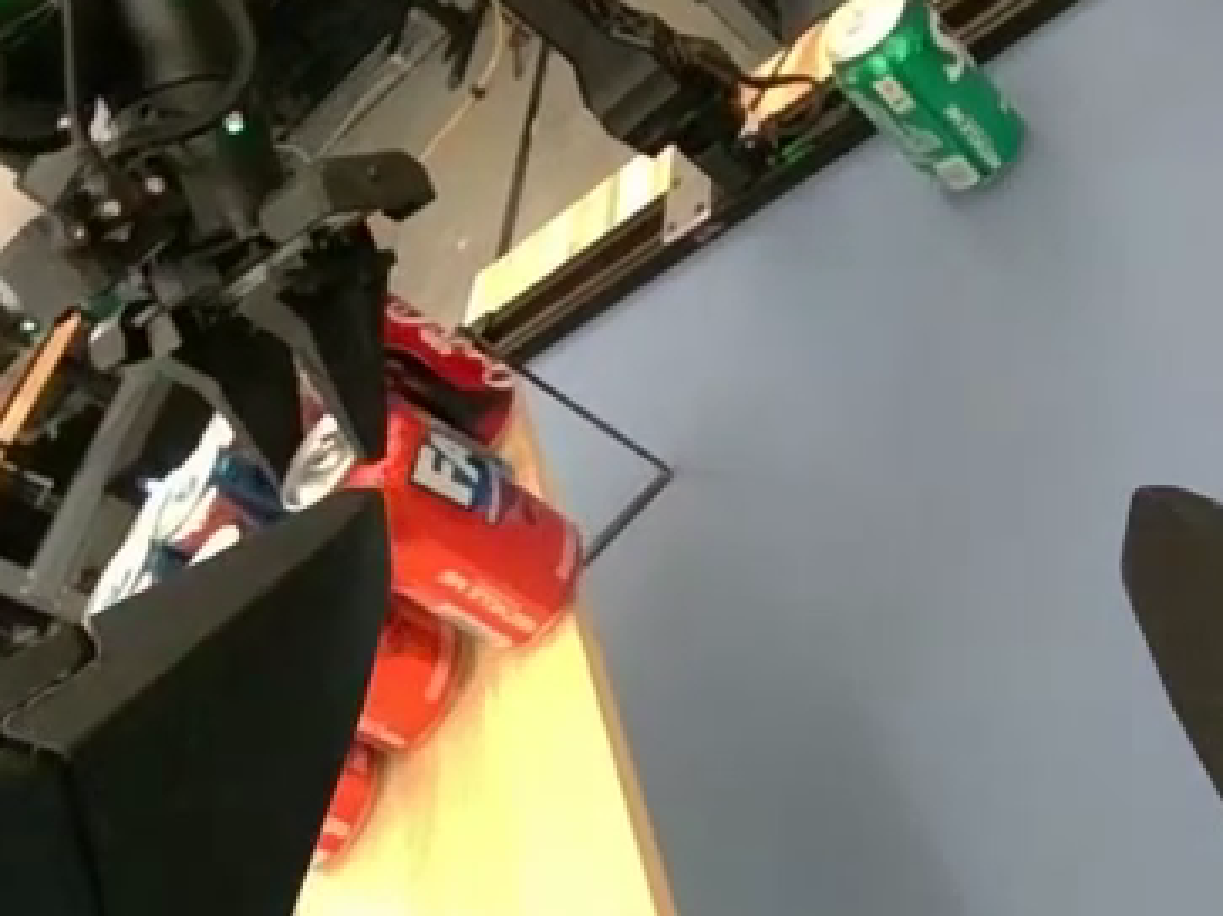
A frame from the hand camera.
What's the overall length of the green can @ (911, 79)? Roughly is fine.

14 cm.

The green can @ (911, 79): how wide? Roughly is fine.

7 cm.

Tell me: the green can @ (911, 79) or the red can @ (419, 644), which is nearer the camera?

The red can.

Say how far the red can @ (419, 644) is from the green can @ (911, 79). Roughly is fine.

43 cm.

